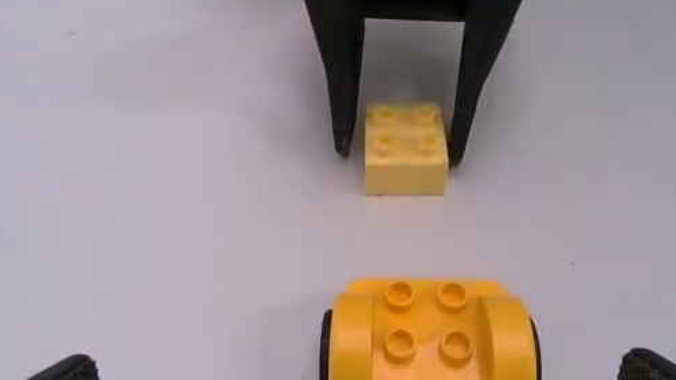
Q1. For my lab report, what is the width of the yellow block near (407, 152)? A rough figure will do. Don't use digits.
A1. Three centimetres

Q2. which one is more distant the yellow car near (431, 371) or the yellow block near (407, 152)
A2. The yellow block

